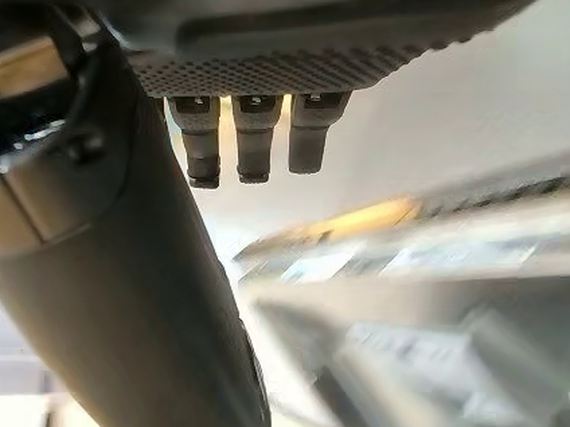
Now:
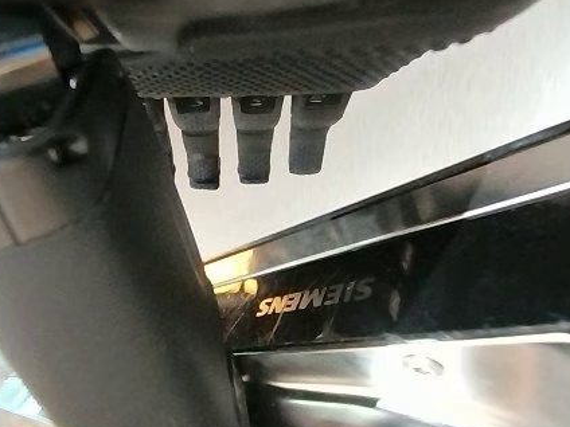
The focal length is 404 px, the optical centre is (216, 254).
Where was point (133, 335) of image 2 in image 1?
moved
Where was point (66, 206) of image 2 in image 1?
moved
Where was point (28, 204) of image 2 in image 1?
moved
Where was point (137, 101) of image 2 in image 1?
on the gripper
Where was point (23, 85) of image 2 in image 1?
moved
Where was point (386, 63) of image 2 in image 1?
on the gripper
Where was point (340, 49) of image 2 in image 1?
on the gripper
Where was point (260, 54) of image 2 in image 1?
on the gripper
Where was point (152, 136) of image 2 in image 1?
on the gripper
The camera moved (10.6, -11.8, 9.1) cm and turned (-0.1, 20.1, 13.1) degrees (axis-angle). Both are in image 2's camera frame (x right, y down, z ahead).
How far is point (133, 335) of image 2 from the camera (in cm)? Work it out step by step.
In image 1: it moved, so can't triangulate
Estimated depth ≈ 7.0 cm
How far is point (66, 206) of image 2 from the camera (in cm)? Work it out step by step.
In image 1: it moved, so can't triangulate
Estimated depth ≈ 5.8 cm
